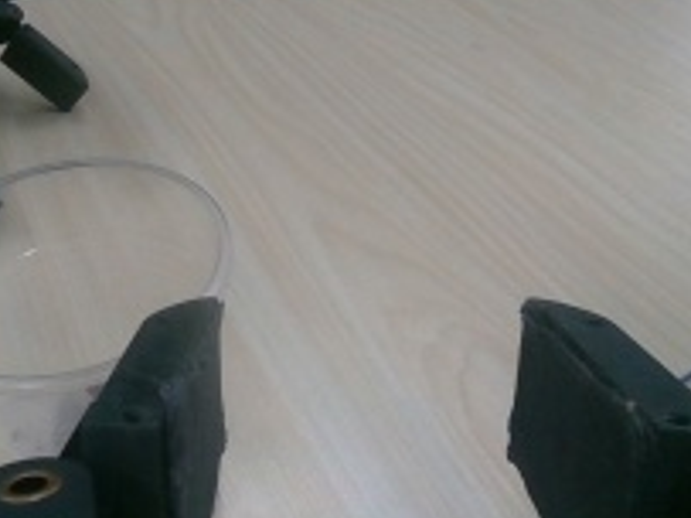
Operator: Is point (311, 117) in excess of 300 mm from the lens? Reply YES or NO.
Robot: YES.
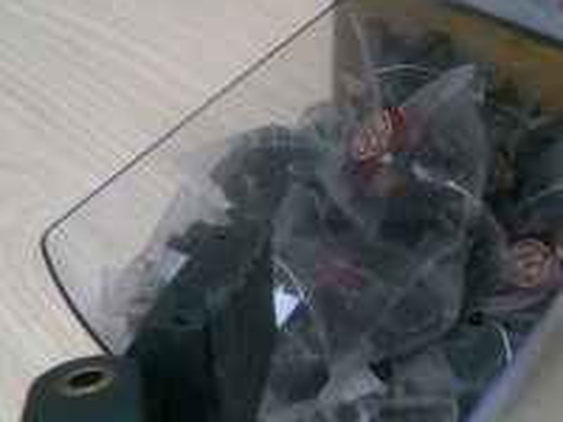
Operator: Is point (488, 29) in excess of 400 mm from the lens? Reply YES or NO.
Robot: NO.
